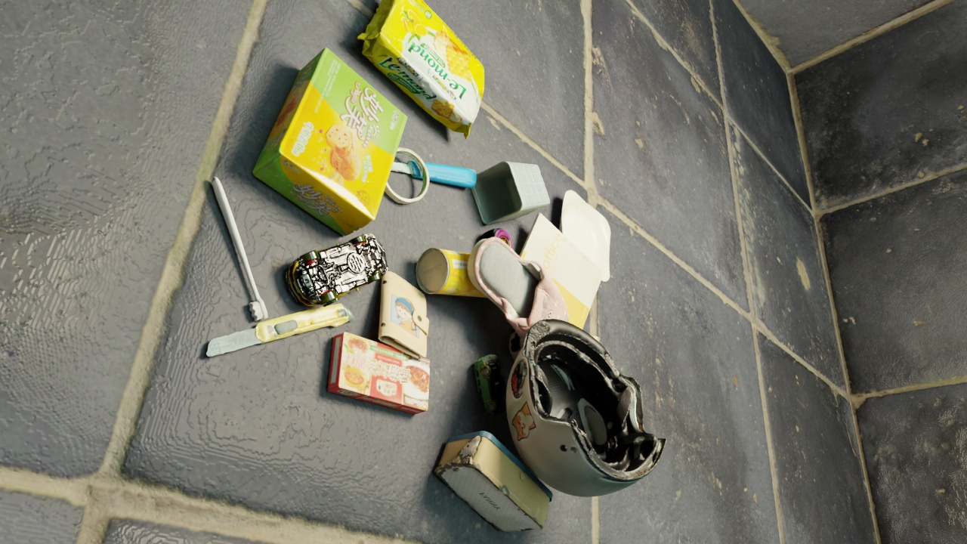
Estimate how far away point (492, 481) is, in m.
0.950
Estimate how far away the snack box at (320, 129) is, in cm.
95.2
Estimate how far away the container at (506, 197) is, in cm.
122.2
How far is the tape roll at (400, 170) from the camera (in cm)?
106.5
